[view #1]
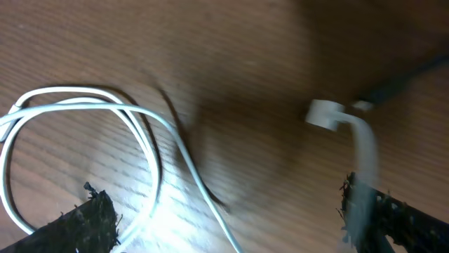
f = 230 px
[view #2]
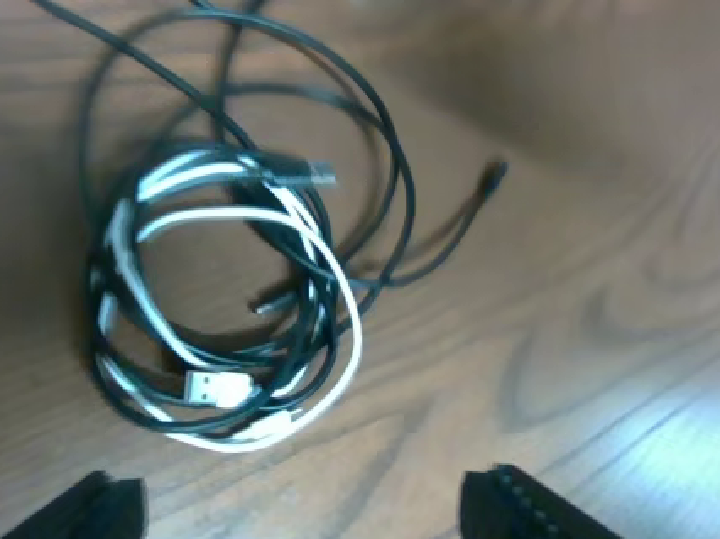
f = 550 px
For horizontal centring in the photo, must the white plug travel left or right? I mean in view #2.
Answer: Right.
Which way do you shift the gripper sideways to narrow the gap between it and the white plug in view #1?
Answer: Right.
